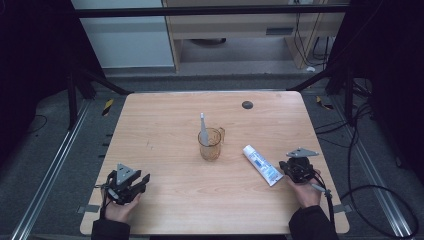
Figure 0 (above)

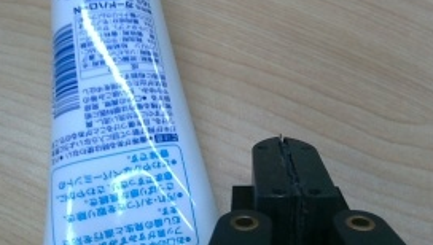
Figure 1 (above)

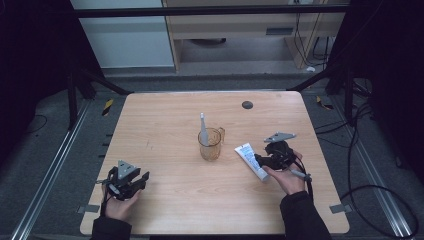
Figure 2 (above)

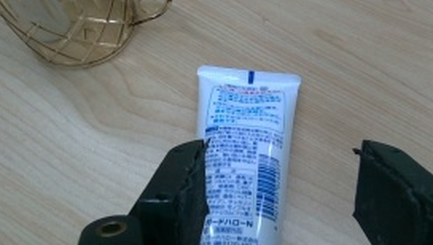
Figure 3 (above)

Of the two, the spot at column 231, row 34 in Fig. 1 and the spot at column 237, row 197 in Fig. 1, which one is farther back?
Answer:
the spot at column 231, row 34 in Fig. 1
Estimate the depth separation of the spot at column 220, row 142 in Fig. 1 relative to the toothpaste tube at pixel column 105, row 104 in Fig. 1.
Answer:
2.2 cm
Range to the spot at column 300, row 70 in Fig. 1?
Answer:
14.8 cm
